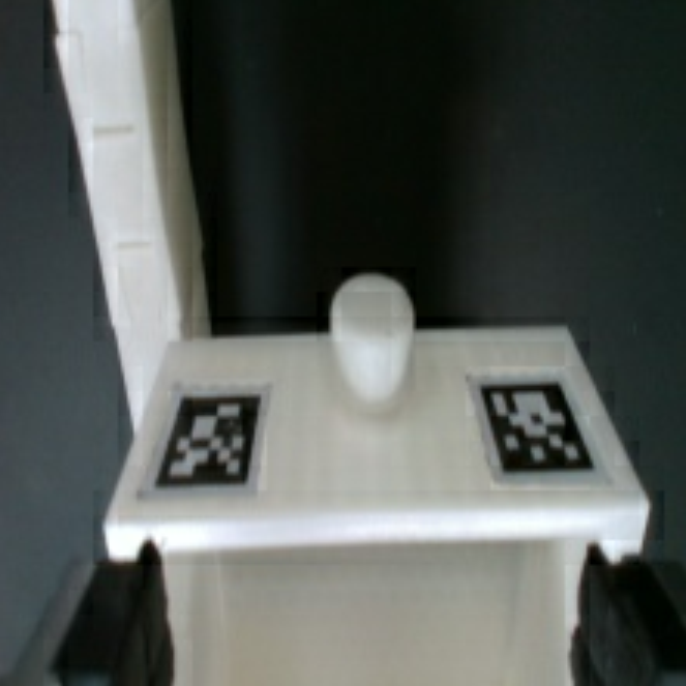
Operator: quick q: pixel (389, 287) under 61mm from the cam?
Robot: no
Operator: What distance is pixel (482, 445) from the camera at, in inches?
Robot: roughly 4.4in
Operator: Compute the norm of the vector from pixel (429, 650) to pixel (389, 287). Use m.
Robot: roughly 0.092m
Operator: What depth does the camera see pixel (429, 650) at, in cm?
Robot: roughly 17.1cm
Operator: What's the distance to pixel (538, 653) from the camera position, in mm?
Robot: roughly 148mm
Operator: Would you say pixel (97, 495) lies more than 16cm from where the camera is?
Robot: yes
